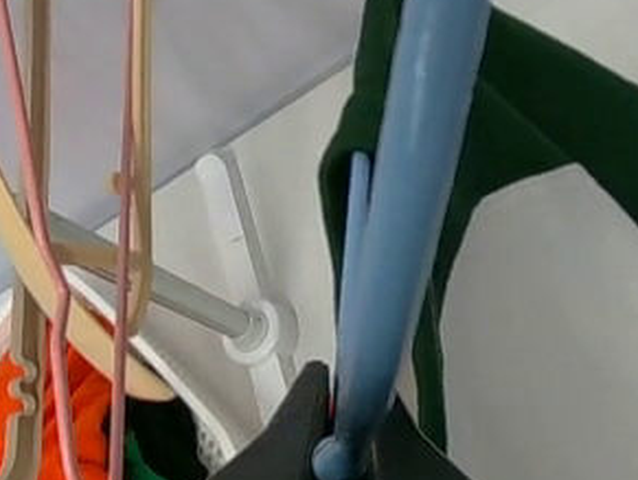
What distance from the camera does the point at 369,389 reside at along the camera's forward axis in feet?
0.345

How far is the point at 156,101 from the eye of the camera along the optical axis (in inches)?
29.92

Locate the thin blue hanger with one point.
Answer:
(426, 112)

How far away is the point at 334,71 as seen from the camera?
0.760m

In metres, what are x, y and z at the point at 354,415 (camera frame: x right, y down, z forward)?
(0.004, 0.022, 0.107)

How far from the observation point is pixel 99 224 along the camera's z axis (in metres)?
0.888

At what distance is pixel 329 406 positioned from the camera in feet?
0.386

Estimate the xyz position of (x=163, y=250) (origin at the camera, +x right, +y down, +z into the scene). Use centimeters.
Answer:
(-14.4, 1.1, 80.8)

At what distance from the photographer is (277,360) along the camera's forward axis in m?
0.676

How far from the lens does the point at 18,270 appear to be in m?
0.329

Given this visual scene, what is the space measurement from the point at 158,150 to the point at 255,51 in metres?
0.145

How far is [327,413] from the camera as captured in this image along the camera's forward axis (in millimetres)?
115
